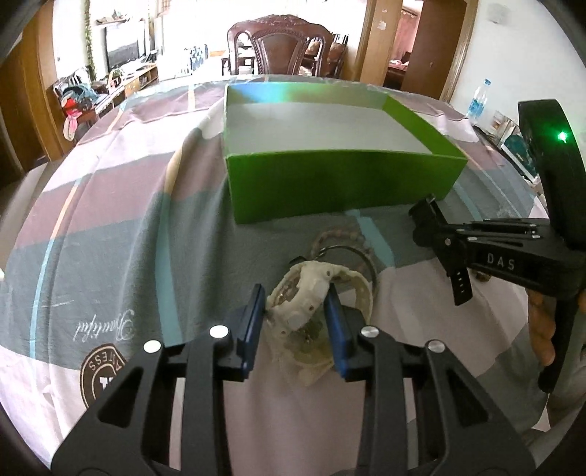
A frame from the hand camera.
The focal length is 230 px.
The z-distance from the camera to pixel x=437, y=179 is 0.222 meters.
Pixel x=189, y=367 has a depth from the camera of 0.057 meters.
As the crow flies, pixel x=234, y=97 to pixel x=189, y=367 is 0.332 meters.
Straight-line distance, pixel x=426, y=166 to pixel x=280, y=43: 0.911 meters.
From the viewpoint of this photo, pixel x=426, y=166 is 0.199 meters away.
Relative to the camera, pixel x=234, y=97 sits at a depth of 0.280 meters.
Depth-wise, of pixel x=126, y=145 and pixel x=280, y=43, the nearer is pixel x=126, y=145.
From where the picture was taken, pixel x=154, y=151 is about 0.273 meters away.
